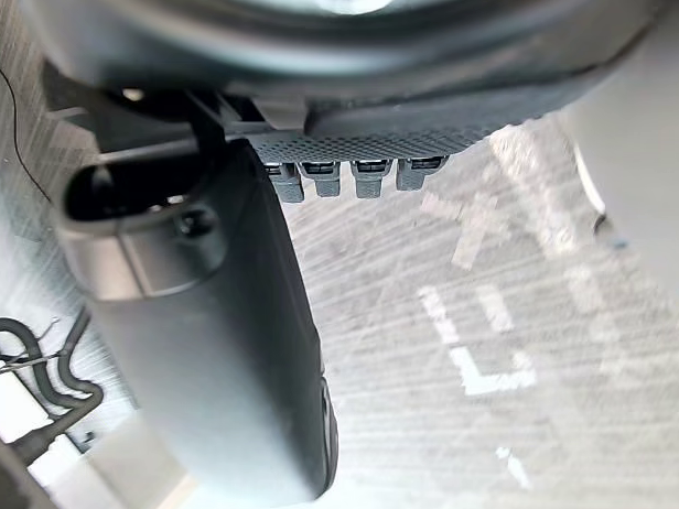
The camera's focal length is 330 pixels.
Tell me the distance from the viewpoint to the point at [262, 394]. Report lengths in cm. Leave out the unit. 6.1
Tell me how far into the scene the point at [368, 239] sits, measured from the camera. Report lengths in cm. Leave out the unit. 74.1
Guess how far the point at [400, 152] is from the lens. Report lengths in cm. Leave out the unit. 9.3
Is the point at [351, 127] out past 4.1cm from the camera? yes
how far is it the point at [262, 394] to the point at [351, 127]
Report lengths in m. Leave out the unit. 0.056
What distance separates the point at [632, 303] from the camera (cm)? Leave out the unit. 54.1
